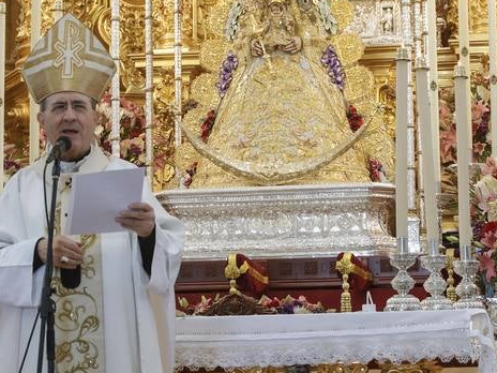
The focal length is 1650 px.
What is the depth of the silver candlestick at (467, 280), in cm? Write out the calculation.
Edges: (466, 245), (470, 307)
Actual size parallel to the image plane ≈ 22.9 cm
Size in pixels = √((470 - 466)² + (307 - 245)²) = 62 px
Depth = focal length × actual size / size in pixels = 1650 × 22.9 / 62 = 609.4 cm
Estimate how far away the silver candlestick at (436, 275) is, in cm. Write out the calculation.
Edges: (431, 242), (440, 309)
Actual size parallel to the image plane ≈ 24.1 cm
Size in pixels = √((440 - 431)² + (309 - 242)²) = 68 px
Depth = focal length × actual size / size in pixels = 1650 × 24.1 / 68 = 584.8 cm
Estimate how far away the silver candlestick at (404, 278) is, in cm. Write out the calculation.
Edges: (402, 236), (402, 311)
Actual size parallel to the image plane ≈ 26.9 cm
Size in pixels = 311 - 236 = 75 px
Depth = focal length × actual size / size in pixels = 1650 × 26.9 / 75 = 591.8 cm
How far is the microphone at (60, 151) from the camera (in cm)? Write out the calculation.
Edges: (64, 135), (55, 162)
Actual size parallel to the image plane ≈ 8.7 cm
Size in pixels = √((64 - 55)² + (162 - 135)²) = 28 px
Depth = focal length × actual size / size in pixels = 1650 × 8.7 / 28 = 512.7 cm
